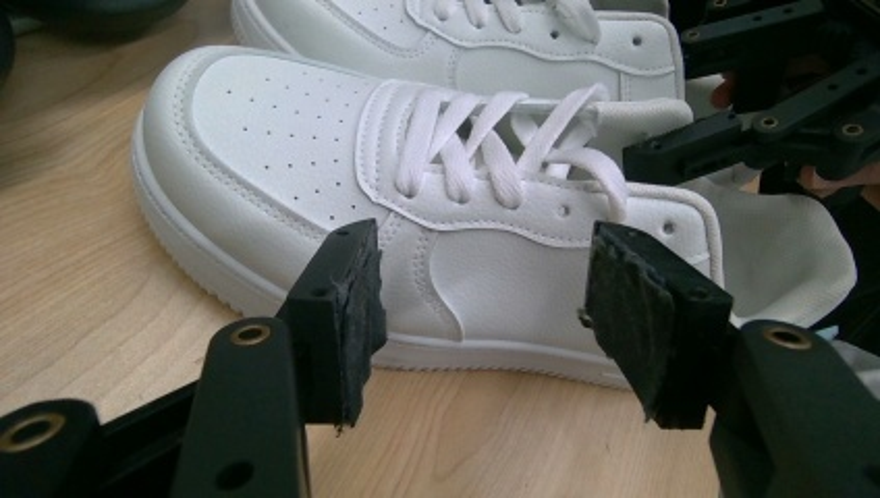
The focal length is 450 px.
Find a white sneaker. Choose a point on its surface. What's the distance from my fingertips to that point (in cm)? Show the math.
Where the fingertips would meet: at (480, 257), depth: about 11.2 cm
White sneaker: at (291, 148), depth: about 14.3 cm
Ahead = object depth - fingertip depth = 14.3 - 11.2 = 3.1 cm
Right of the fingertips: about -5.7 cm
Down from the fingertips: about -3.4 cm
Straight-line distance = sqrt(ahead^2 + right^2 + down^2) = sqrt(3.1^2 + (-5.7)^2 + (-3.4)^2) = 7.3 cm
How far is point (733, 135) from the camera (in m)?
0.161
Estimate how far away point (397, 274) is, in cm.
14.3
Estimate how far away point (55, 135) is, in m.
0.173
